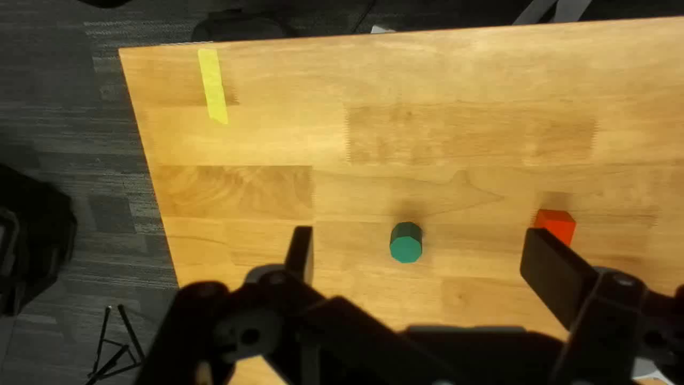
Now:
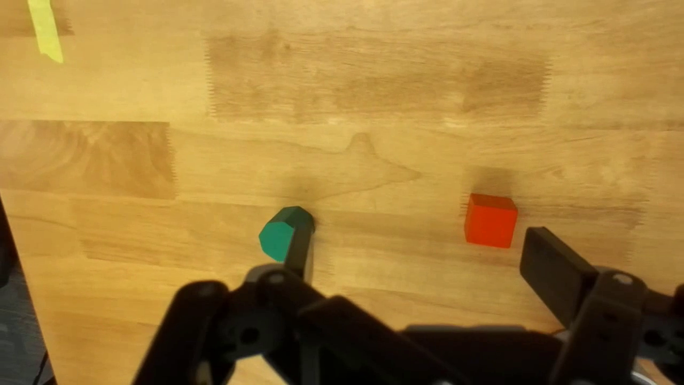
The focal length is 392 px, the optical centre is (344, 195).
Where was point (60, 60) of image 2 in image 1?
[225, 122]
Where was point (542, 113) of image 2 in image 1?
[591, 155]
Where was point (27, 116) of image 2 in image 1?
[193, 163]
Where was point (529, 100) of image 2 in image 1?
[583, 147]
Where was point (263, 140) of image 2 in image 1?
[386, 176]
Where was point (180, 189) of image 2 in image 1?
[317, 212]
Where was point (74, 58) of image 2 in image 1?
[238, 121]
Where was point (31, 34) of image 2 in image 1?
[203, 104]
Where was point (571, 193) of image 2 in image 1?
[609, 207]
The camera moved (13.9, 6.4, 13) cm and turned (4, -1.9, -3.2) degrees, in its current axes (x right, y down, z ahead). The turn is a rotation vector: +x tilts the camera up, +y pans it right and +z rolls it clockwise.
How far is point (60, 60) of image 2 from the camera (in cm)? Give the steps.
In image 1: (225, 122)
Lens distortion: small
Corrected for the turn = (225, 122) rotated by (-4, 1.9, 3.2) degrees = (244, 145)
Shift in x = 244 - 60 = 184 px
Pixels from centre = 244 - 344 = -100 px
Depth = (focal length · move right - pixels from centre · move ahead) / shift = (392 · 13.9 - (-100) · 13) / 184 = (5448.8 - (-1300)) / 184 = 6748.8 / 184 = 36.7 cm
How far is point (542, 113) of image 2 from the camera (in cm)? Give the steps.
In image 1: (591, 155)
Lens distortion: small
Corrected for the turn = (591, 155) rotated by (-4, 1.9, 3.2) degrees = (610, 196)
Shift in y = 196 - 113 = 83 px
Pixels from centre = 196 - 195 = 1 px
Depth = (focal length · move down - pixels from centre · move ahead) / shift = (392 · 6.4 - 1 · 13) / 83 = (2508.8 - 13) / 83 = 2495.8 / 83 = 30.1 cm
